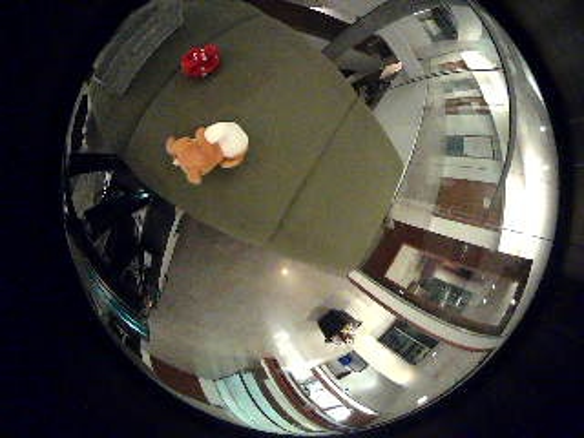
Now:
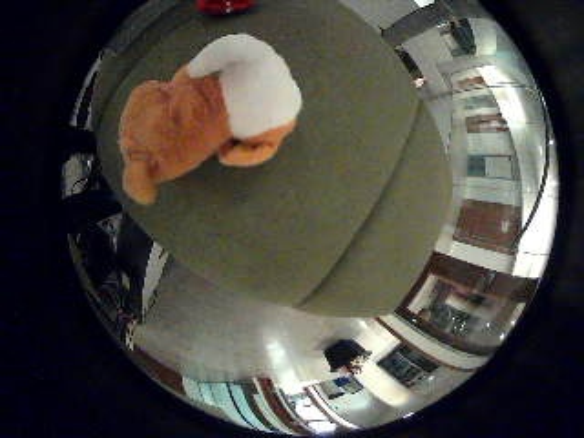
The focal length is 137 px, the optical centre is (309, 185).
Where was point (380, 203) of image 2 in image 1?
[309, 180]
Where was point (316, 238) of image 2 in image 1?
[269, 199]
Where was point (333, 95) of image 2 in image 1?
[272, 123]
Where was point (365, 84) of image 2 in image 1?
[296, 108]
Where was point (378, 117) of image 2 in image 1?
[304, 128]
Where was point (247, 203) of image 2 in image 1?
[233, 183]
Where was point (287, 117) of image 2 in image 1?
[243, 149]
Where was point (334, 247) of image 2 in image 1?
[281, 205]
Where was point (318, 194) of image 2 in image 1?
[267, 176]
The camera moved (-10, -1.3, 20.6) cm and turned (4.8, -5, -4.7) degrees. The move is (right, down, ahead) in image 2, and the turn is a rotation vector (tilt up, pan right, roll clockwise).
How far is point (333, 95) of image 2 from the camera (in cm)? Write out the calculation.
Match in image 1: (272, 123)
Lens distortion: too large to triangulate
Depth ≈ 19.5 cm
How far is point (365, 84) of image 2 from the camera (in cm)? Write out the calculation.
Match in image 1: (296, 108)
Lens distortion: too large to triangulate
Depth ≈ 22.2 cm
